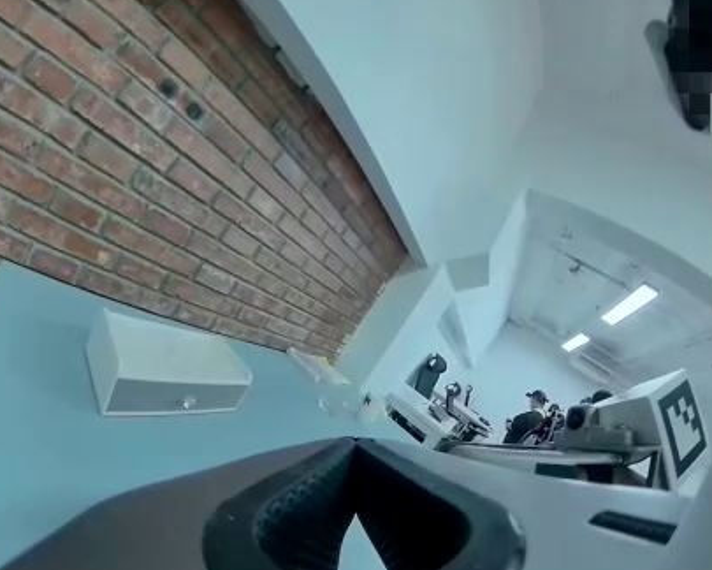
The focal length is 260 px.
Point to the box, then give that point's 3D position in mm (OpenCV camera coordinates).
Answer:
(166,366), at (-262, 109, 306)

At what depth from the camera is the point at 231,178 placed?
0.569 m

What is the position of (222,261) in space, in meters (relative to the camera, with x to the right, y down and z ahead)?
(-0.342, -0.066, 0.637)

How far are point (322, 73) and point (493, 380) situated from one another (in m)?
5.688

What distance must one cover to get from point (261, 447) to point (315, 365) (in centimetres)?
61.9

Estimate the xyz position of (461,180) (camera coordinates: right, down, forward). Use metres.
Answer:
(0.460, -0.464, 1.100)

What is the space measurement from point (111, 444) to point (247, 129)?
637 millimetres

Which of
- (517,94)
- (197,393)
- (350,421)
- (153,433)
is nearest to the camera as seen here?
(153,433)

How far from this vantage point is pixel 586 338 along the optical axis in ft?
12.260

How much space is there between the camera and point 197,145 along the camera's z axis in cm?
48.2

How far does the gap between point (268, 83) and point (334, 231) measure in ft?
1.594

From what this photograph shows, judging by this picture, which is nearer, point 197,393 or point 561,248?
point 197,393

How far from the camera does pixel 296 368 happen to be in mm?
863

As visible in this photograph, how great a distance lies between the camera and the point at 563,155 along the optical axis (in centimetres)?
124.1

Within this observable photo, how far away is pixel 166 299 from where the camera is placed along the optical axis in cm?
55.9

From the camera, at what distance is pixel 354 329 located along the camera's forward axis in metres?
1.263

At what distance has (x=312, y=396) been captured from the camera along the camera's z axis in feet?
2.379
